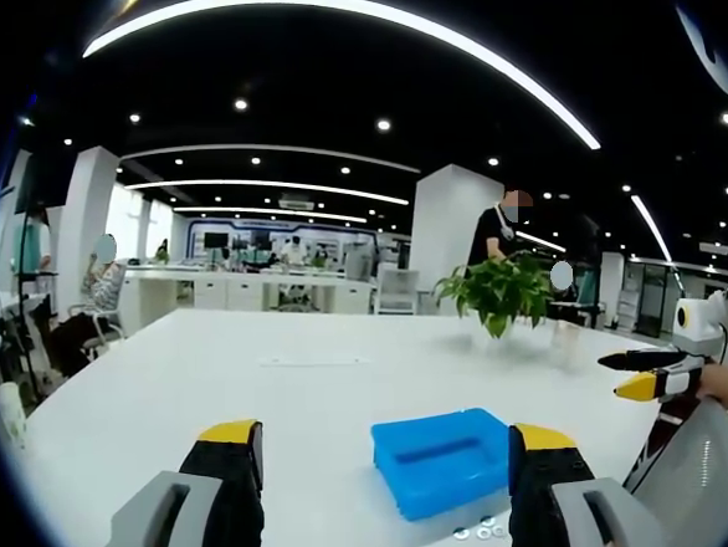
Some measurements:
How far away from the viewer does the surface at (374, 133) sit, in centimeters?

302.2

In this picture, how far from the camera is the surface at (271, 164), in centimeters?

418.8

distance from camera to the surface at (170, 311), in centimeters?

283.2

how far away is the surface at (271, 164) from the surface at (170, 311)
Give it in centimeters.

290.7

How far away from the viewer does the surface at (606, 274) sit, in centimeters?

363.0

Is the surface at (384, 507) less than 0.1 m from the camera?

no

